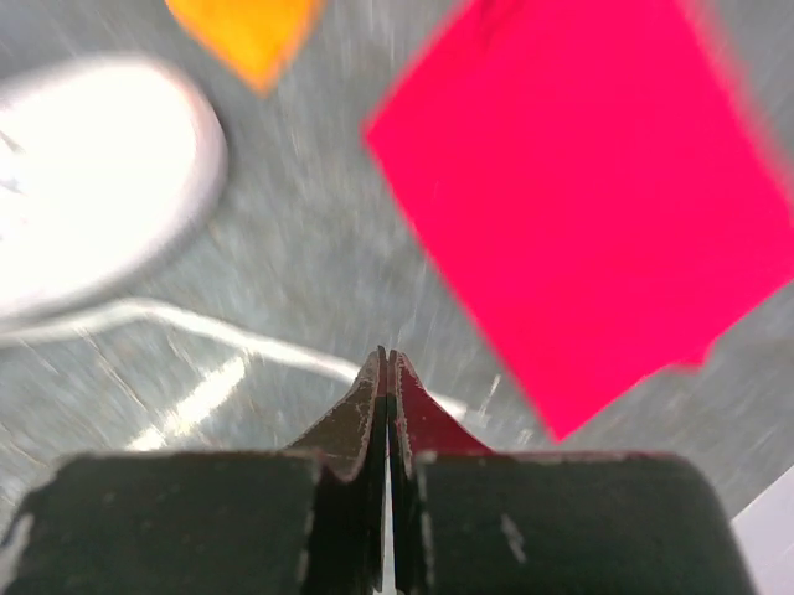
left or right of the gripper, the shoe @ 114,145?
left
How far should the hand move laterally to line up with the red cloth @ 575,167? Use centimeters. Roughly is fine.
12 to the right
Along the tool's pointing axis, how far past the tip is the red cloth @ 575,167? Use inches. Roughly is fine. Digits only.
7
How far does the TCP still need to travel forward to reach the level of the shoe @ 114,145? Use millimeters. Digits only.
124
